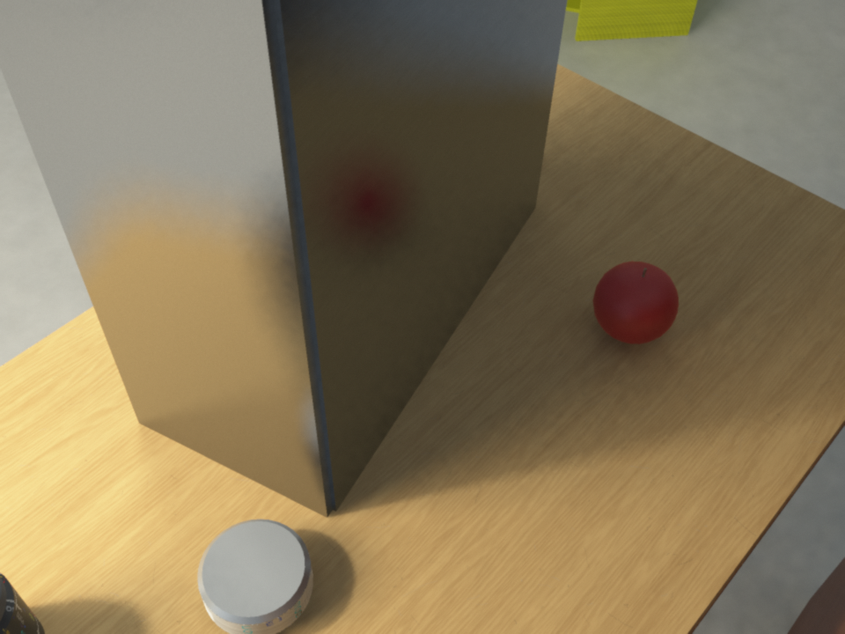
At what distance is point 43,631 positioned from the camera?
684 millimetres

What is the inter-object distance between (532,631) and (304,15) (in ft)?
1.602

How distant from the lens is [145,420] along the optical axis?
80.4cm

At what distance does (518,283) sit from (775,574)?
0.869 metres

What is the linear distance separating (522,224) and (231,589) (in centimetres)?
49.1

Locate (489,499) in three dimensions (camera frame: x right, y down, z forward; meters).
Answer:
(0.057, 0.154, 0.774)

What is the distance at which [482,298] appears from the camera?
0.920 m

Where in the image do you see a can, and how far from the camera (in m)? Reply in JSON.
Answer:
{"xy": [255, 578], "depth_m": 0.688}

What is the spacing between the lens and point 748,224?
99.6cm

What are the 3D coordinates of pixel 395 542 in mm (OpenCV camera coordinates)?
(-22, 183, 747)

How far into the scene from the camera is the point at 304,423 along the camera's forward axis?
662mm

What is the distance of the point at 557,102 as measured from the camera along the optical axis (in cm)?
112.9

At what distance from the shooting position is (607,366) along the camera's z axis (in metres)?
0.867

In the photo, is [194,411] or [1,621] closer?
[1,621]

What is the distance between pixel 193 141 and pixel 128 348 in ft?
0.902

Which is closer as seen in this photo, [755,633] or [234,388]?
[234,388]

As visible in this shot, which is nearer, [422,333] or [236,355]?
[236,355]

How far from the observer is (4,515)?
75.6 centimetres
